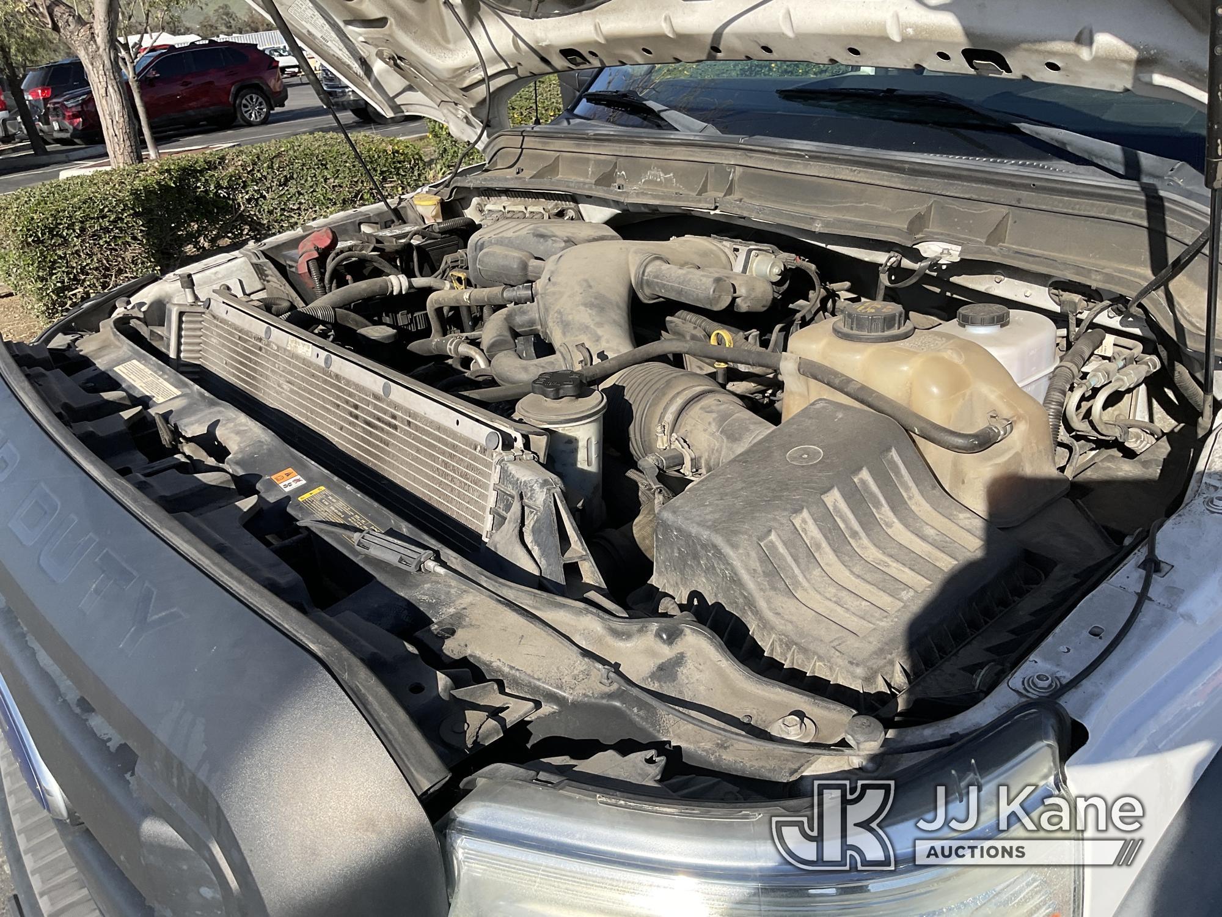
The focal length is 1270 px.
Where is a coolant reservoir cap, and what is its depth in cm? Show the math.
Pixel: (872, 321)
Edge pixels: (832, 325), (911, 324)
Apparent span = √((911 - 832)² + (325 - 324)²) = 79 px
Actual span ≈ 8.0 cm
Distance from the camera = focal length · actual span / apparent span = 1270 · 8.0 / 79 = 128.6 cm
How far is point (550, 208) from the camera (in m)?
1.896
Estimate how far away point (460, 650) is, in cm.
105.3
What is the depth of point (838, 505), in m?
1.146
